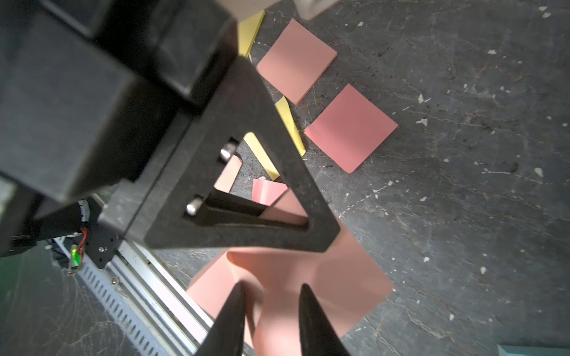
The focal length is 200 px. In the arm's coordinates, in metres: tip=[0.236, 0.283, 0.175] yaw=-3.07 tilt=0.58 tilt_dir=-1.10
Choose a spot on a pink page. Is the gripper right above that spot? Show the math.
Pink page: pixel (353, 126)
Spot straight below the gripper: (308, 230)
Offset right in the image ≈ 0.055 m
Offset up in the image ≈ 0.119 m
Image right, in the arm's axes = (cos(yaw), sin(yaw)) = (cos(-3.07), sin(-3.07)) = (-0.997, -0.072)
Image up, in the arm's axes = (-sin(yaw), cos(yaw)) = (0.072, -0.997)
Move = offset right × image right + offset up × image up = 0.055 × (-0.997, -0.072) + 0.119 × (0.072, -0.997) = (-0.046, -0.123) m
New position = tip + move = (0.236, 0.283) + (-0.046, -0.123) = (0.190, 0.160) m
Length of the move = √((-0.046)² + (-0.123)²) = 0.131 m
Lined up (within 0.02 m)? 0.131 ≥ 0.02, so no
